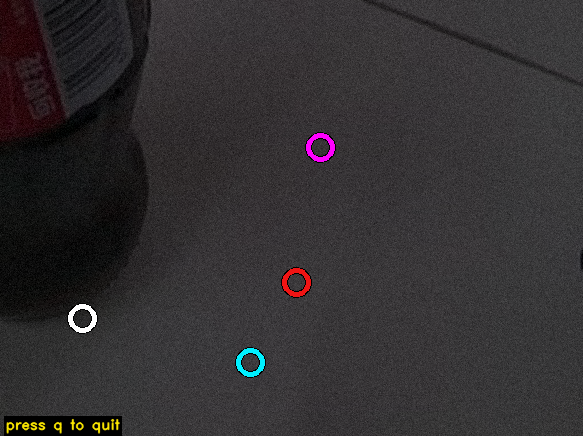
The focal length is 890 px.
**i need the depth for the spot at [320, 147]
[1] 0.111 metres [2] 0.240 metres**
[2]

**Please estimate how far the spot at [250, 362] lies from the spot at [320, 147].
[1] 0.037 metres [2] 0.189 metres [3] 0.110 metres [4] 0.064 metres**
[4]

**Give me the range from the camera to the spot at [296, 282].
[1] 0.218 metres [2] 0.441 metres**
[1]

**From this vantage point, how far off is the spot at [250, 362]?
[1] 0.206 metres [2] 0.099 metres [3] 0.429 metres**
[1]

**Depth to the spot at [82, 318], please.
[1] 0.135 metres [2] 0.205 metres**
[2]

